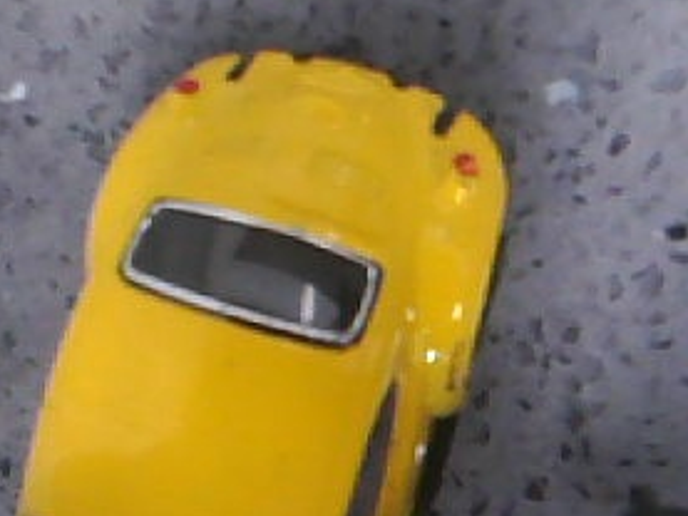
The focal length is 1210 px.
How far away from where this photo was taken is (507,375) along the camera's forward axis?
0.502 ft

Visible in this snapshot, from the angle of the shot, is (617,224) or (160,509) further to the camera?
(617,224)

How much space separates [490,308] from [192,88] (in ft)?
0.148

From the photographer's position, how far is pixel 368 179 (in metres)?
0.127

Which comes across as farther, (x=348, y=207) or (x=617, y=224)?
(x=617, y=224)

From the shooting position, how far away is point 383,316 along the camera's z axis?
12.3cm

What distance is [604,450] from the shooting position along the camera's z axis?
151 mm

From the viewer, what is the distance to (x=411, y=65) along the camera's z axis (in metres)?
0.150

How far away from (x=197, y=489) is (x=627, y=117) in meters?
0.066

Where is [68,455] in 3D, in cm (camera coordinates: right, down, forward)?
(-2.9, 2.1, 12.4)

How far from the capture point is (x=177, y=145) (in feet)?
0.434

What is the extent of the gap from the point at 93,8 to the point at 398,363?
2.63 inches

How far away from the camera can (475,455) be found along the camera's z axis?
155mm

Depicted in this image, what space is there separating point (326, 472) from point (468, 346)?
2.3cm

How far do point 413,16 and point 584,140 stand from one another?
2.5 centimetres

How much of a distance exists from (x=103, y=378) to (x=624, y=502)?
0.221 feet

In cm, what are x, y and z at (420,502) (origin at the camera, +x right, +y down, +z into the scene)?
(0.9, 2.9, 14.3)

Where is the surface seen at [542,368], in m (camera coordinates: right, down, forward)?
(0.024, 0.014, 0.152)

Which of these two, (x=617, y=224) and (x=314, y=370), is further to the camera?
(x=617, y=224)

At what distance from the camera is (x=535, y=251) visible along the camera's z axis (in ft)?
0.492

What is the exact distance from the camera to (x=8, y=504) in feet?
0.569
